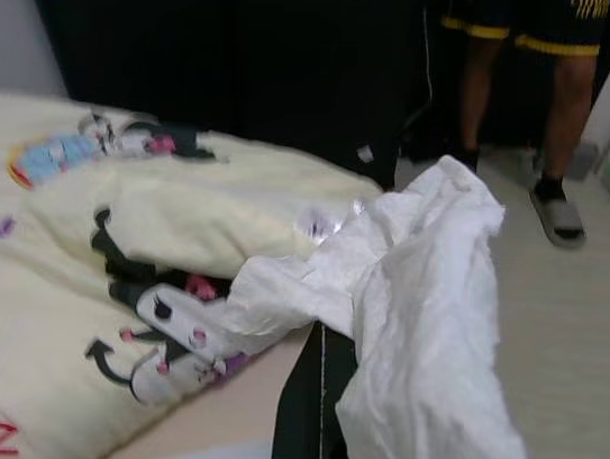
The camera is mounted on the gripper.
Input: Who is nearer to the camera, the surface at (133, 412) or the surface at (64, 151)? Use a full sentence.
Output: Between the surface at (133, 412) and the surface at (64, 151), the lens is nearest to the surface at (133, 412).
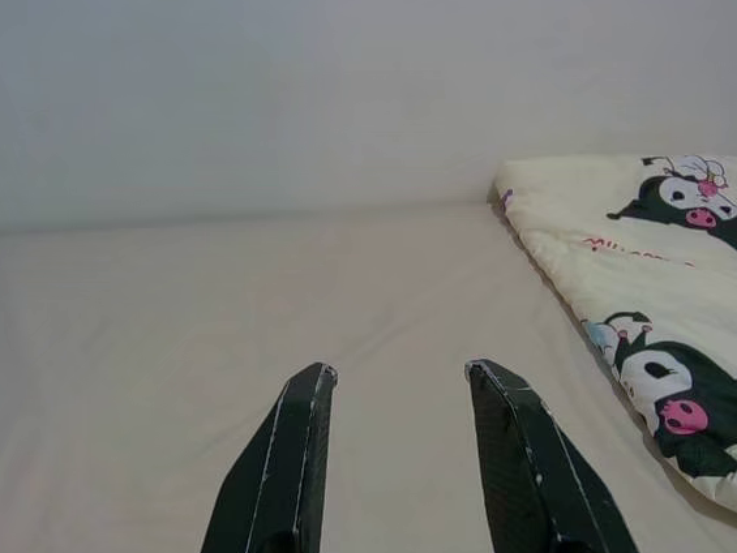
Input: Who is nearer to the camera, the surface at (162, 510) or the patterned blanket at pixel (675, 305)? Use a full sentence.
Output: Between the surface at (162, 510) and the patterned blanket at pixel (675, 305), the lens is nearest to the surface at (162, 510).
